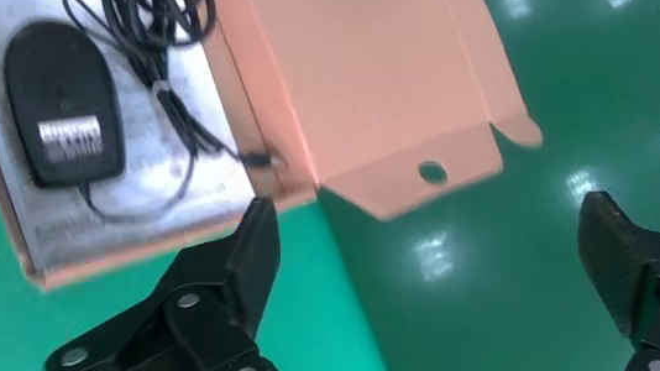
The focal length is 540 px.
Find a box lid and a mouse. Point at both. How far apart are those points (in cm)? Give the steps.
Box lid: pixel (350, 22), depth ≈ 42.3 cm
Mouse: pixel (59, 103), depth ≈ 32.6 cm
Offset across the image ≈ 18.6 cm
Depth offset = 42.3 − 32.6 = 9.7 cm
Straight-line distance = √(offset across the image² + depth offset²) = √(18.6² + 9.7²) = 21.0 cm
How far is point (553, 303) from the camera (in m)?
0.59
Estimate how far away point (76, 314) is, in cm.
33.5
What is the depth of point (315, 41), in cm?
40.3
